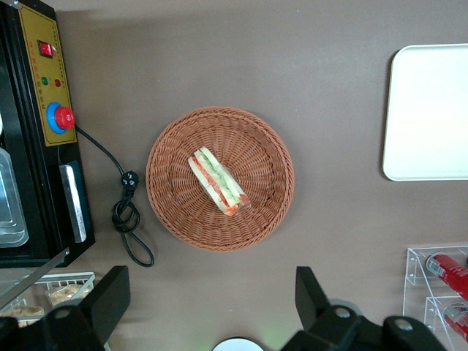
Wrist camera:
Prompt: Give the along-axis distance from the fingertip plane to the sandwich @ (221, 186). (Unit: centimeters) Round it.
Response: Looks like 35 cm.

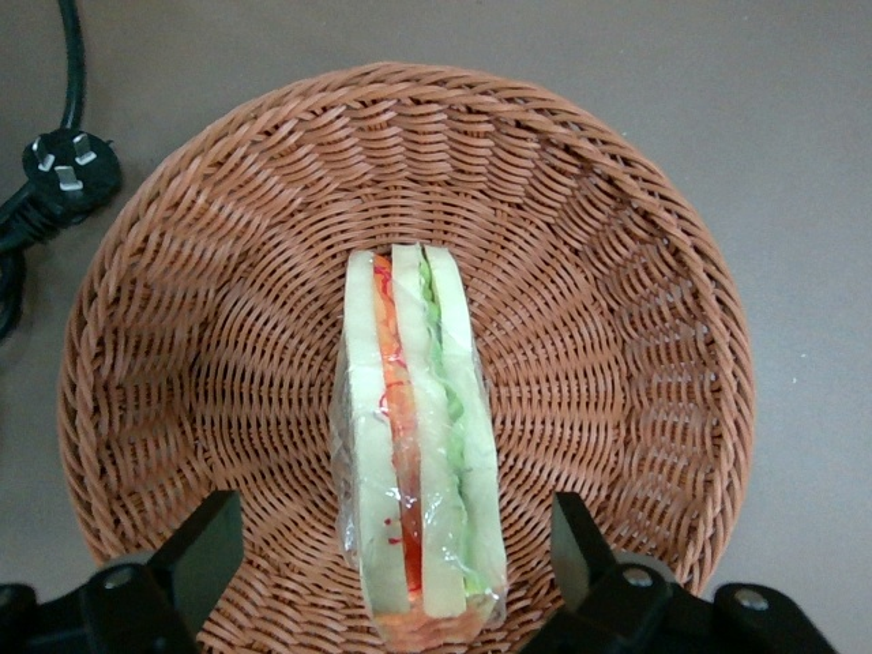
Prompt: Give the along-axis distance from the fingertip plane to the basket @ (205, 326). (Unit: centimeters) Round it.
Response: Looks like 11 cm.

